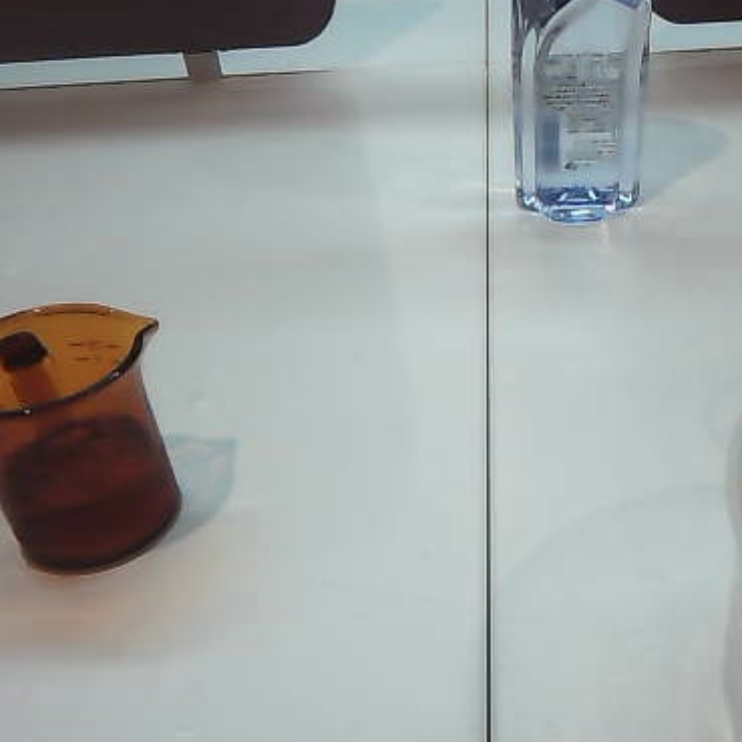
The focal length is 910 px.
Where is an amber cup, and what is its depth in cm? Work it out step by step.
Pixel: (59, 437)
Edges: (22, 311), (58, 574)
Apparent span = sqrt((58 - 22)^2 + (574 - 311)^2) = 265 px
Actual span ≈ 8.0 cm
Depth = focal length * actual span / apparent span = 910 * 8.0 / 265 = 27.5 cm
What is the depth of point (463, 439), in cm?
31.8
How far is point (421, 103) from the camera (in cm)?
58.3
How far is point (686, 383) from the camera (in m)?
0.335
